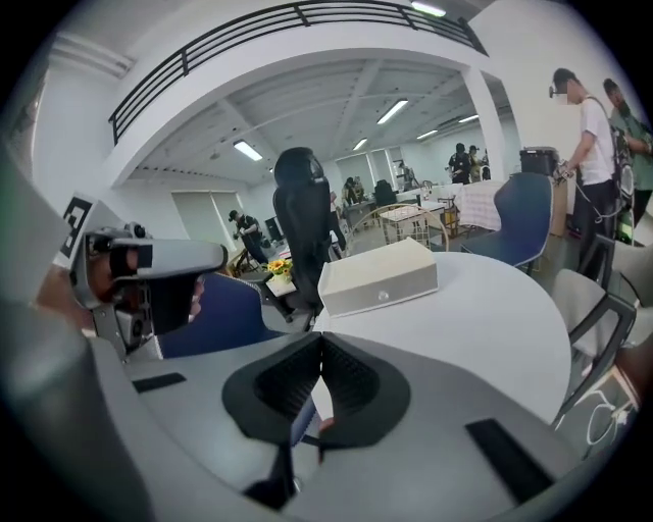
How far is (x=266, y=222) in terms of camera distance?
5.352 meters

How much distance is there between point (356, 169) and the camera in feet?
15.862

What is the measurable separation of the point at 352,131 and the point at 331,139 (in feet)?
2.176

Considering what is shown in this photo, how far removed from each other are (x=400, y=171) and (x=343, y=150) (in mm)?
2169

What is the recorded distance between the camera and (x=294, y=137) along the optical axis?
3104 mm

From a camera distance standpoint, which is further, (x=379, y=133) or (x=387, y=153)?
(x=387, y=153)

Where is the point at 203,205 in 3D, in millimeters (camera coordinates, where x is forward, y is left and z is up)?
(3199, 3090, 1345)

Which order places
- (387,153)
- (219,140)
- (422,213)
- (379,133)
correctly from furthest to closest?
(387,153)
(379,133)
(219,140)
(422,213)

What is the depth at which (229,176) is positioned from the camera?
13.083 ft

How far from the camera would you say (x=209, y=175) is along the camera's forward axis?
3287 millimetres

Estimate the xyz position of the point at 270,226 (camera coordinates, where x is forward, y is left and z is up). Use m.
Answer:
(5.452, 2.009, 1.164)

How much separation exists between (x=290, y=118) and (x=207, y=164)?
209.8cm

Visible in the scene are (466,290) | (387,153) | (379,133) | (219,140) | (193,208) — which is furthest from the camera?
(387,153)

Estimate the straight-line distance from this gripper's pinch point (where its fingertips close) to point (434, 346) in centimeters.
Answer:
21.4

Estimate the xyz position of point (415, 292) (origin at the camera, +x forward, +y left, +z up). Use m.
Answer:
(0.281, -0.183, -0.069)

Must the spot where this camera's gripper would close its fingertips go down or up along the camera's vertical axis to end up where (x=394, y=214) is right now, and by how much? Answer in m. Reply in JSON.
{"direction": "up", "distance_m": 0.558}

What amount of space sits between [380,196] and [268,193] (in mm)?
3696

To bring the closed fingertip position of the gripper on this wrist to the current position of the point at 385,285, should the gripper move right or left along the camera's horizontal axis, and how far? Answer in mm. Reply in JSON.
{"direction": "right", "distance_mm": 122}

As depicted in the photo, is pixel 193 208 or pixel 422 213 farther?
pixel 193 208

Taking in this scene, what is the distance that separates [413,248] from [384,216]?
1.538 metres

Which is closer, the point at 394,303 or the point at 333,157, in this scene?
the point at 394,303

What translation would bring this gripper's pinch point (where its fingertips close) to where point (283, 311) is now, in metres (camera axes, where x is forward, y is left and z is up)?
(0.730, 0.233, -0.252)

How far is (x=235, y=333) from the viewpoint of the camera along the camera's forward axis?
1.698ft

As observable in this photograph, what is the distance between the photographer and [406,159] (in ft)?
15.337

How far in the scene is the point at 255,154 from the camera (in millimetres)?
2703

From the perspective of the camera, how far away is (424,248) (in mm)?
302

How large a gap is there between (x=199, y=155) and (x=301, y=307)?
11.466 feet
